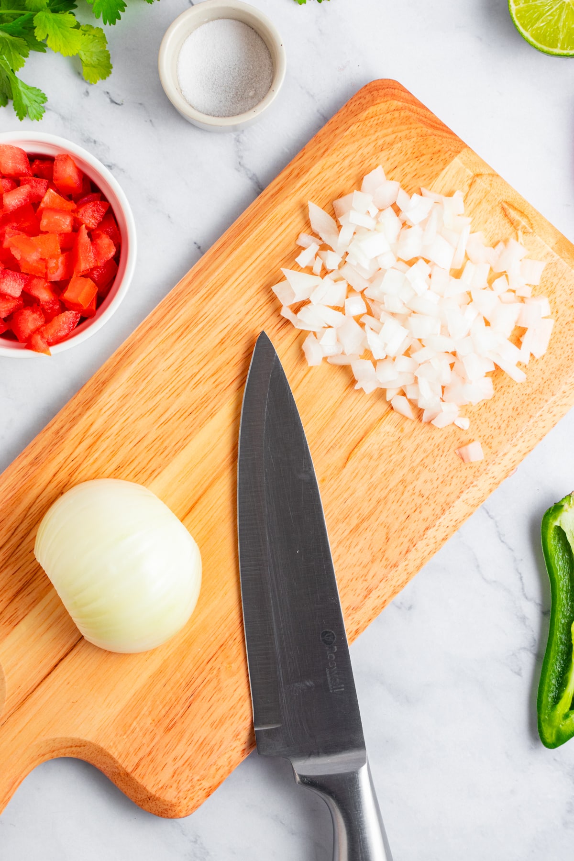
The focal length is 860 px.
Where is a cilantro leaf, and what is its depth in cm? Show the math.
Pixel: (94, 54)
Opposite edges: (89, 24), (97, 81)
Size in the image = √((97 - 89)² + (81 - 24)²) = 58 px
Real size ≈ 2.8 cm
Depth = focal length × real size / size in the image = 860 × 2.8 / 58 = 41.5 cm
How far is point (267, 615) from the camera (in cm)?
40.5
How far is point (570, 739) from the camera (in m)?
0.464
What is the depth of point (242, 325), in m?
0.420
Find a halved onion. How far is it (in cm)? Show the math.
Pixel: (119, 563)
Opposite edges: (70, 491), (170, 637)
Size in the image = √((170 - 70)² + (637 - 491)²) = 177 px
Real size ≈ 7.9 cm
Depth = focal length × real size / size in the image = 860 × 7.9 / 177 = 38.4 cm
